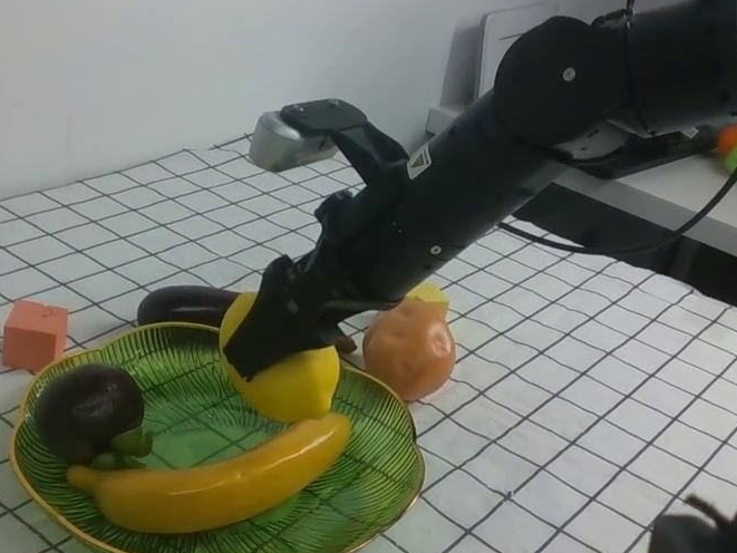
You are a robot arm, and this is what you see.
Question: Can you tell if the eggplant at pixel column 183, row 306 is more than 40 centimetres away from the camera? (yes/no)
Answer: Yes.

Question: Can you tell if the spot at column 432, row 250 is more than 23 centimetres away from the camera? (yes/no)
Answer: Yes.

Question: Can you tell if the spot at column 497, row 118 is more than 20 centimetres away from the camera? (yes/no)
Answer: Yes.

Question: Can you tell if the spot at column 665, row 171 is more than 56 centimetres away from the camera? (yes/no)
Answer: Yes.

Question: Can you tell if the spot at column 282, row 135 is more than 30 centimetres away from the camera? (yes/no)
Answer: Yes.

